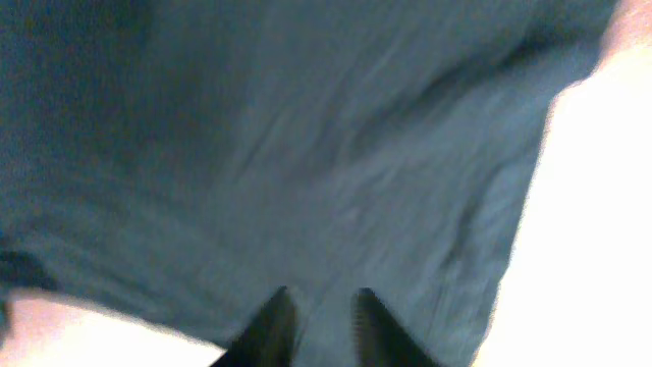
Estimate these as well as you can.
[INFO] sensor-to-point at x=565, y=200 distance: 188 mm
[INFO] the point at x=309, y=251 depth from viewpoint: 224 mm
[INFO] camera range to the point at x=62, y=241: 262 mm
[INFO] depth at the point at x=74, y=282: 269 mm
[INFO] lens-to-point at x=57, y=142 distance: 243 mm
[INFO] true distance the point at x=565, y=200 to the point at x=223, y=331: 247 mm
